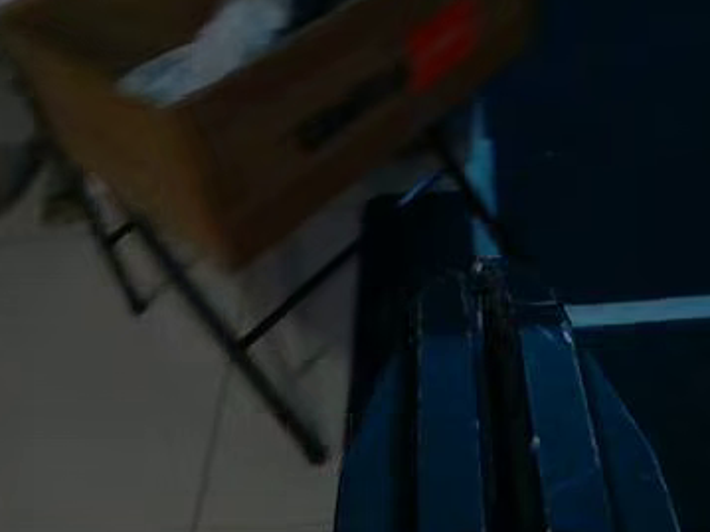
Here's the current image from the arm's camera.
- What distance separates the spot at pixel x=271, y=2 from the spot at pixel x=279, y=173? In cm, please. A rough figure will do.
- 24 centimetres
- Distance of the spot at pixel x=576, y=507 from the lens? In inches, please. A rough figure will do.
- 3 inches
